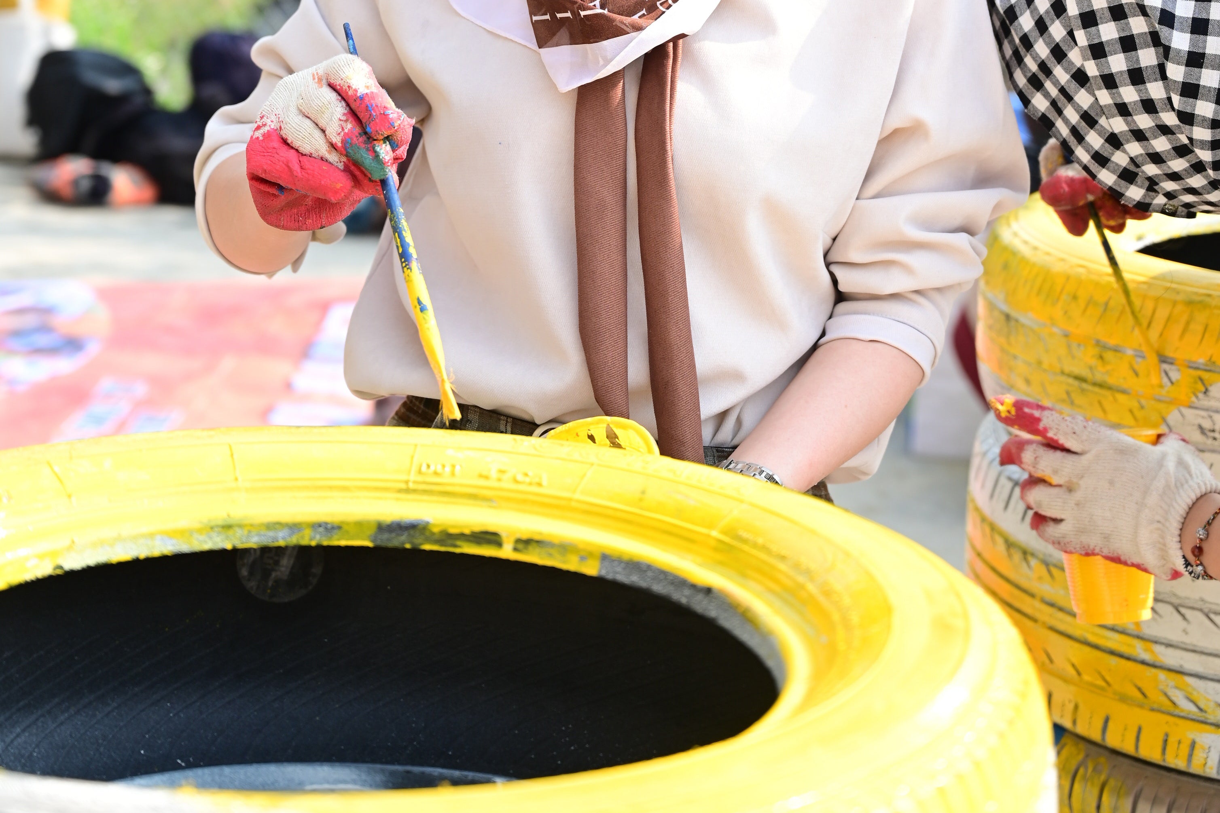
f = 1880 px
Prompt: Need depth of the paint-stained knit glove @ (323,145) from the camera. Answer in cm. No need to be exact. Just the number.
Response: 98

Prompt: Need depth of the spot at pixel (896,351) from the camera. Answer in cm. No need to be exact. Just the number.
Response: 110

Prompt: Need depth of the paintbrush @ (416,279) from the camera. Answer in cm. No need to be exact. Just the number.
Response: 98

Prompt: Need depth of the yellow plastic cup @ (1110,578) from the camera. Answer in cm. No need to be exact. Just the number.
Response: 114

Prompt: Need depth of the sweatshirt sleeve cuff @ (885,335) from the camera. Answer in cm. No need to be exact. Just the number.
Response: 109

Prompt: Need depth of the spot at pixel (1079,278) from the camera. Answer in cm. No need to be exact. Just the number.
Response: 127

